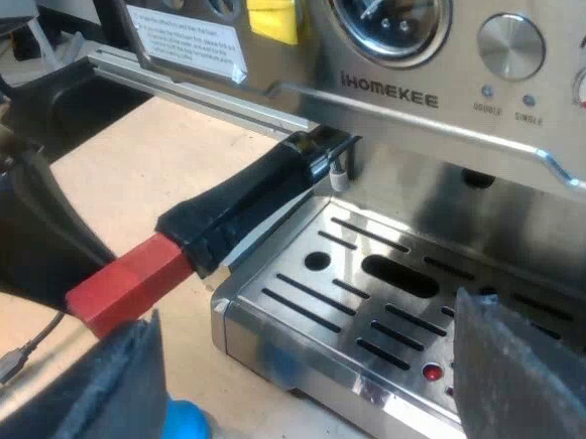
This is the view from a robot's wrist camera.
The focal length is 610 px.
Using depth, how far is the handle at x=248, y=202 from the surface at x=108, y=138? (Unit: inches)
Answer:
18.9
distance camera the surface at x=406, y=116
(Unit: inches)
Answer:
8.4
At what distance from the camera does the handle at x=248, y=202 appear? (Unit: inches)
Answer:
11.2
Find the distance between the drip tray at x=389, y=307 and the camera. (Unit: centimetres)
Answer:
39.0
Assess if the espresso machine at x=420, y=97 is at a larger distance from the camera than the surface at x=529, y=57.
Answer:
Yes.
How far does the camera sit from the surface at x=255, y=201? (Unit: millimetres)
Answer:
287
